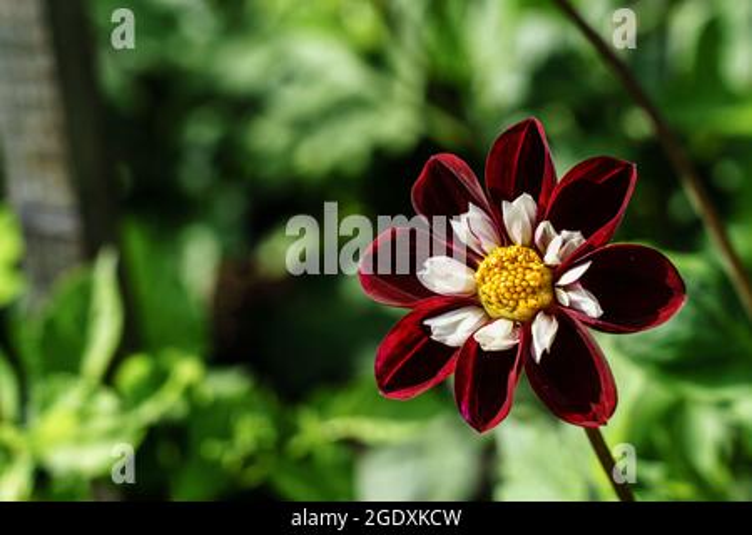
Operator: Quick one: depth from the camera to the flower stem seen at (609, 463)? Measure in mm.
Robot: Measured from the camera, the flower stem seen at (609, 463) is 484 millimetres away.
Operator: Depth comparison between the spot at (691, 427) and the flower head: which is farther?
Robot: Checking the spot at (691, 427) against the flower head, the farther from the camera turns out to be the spot at (691, 427).
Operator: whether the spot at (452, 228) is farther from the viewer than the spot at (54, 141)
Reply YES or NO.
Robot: NO
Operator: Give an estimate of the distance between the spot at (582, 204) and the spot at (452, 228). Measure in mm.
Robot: The 3D distance between the spot at (582, 204) and the spot at (452, 228) comes to 39 millimetres.
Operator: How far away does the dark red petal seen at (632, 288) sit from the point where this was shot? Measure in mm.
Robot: From the lens, the dark red petal seen at (632, 288) is about 478 millimetres away.
